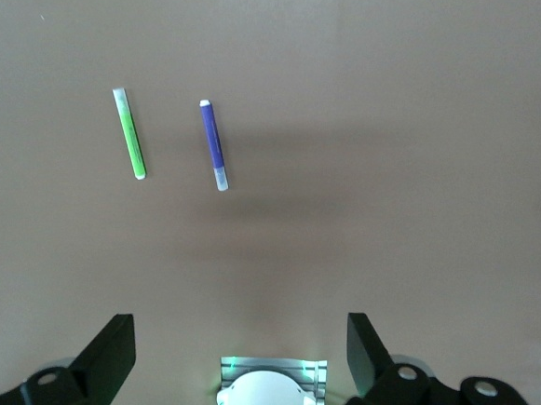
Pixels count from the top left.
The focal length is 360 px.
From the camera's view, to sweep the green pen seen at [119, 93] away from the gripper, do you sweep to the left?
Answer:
Yes.
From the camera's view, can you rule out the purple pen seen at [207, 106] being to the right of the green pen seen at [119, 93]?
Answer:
No.
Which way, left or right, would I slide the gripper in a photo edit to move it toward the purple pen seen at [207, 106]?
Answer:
Left.
